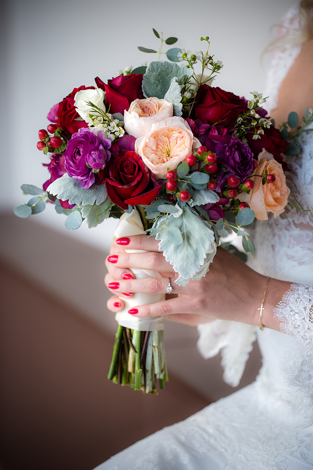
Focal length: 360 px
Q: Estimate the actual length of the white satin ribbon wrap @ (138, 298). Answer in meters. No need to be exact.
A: about 0.13 meters
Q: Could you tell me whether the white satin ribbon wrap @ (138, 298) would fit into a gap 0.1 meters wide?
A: yes
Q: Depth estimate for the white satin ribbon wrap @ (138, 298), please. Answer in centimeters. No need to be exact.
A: about 41 centimeters
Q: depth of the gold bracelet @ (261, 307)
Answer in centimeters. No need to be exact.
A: about 41 centimeters
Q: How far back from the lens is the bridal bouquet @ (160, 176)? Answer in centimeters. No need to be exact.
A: about 32 centimeters
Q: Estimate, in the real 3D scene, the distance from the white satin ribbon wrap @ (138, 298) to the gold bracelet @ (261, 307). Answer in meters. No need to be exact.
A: about 0.14 meters
